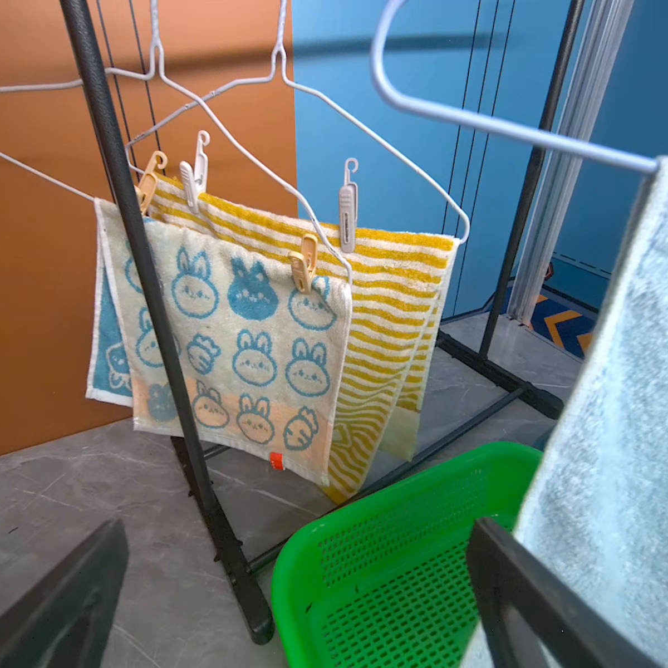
Prompt: how much left or right till im lined up with the pale clothespin near (347, 193)
Reply in plain English.
Response: The side offset from the fingertips to the pale clothespin near (347, 193) works out to 1.6 inches right.

Prompt: What left-right and up-down translation of the end effector aligns it with the green basket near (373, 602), leaving depth alone? Reply in plain English.
Response: The in-plane displacement between the gripper axis and the green basket amounts to 3.2 inches right and 14.3 inches down.

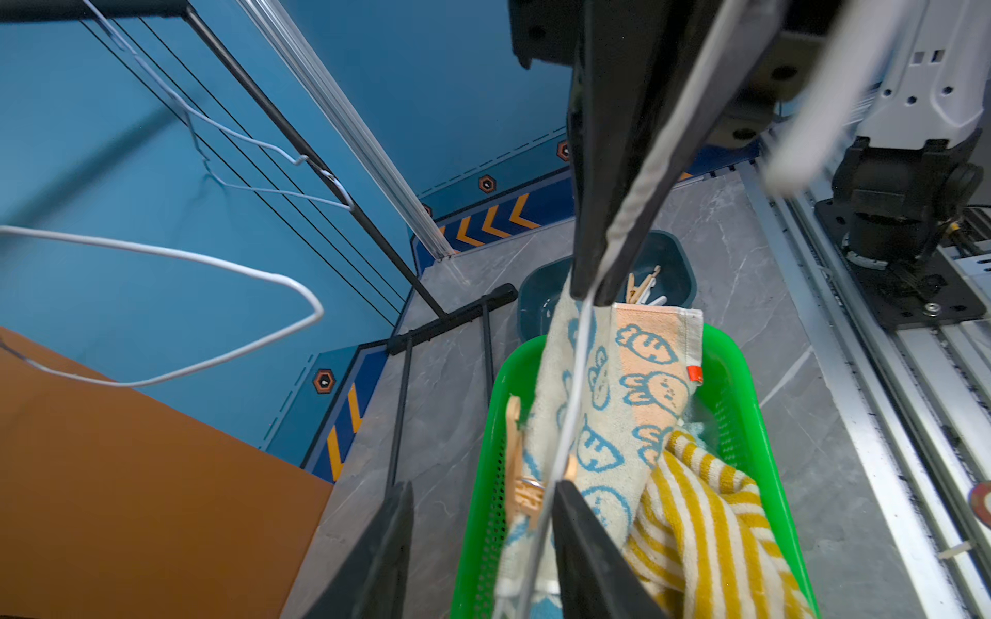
Prompt: how much left or right till im lined up with the yellow-striped towel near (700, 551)
Reply in plain English.
Response: The side offset from the fingertips to the yellow-striped towel works out to 5.5 inches right.

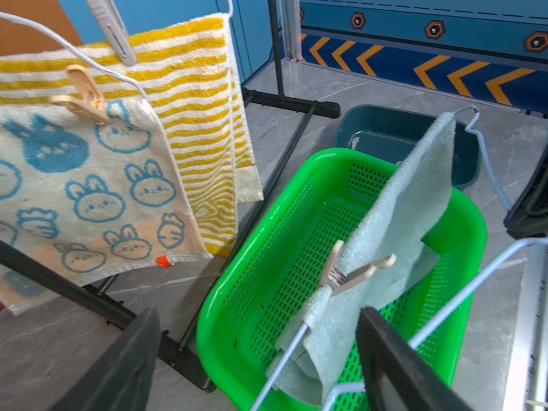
Prompt: how much left or right till im lined up with the green basket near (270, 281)
Reply in plain English.
Response: The side offset from the fingertips to the green basket works out to 0.6 inches right.

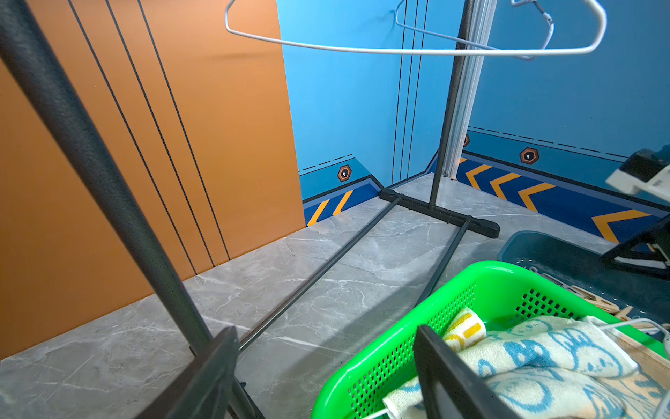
Prompt: how much left or right till im lined up with the towel near (466, 330)
Reply in plain English.
Response: The side offset from the fingertips to the towel near (466, 330) works out to 7.3 inches right.

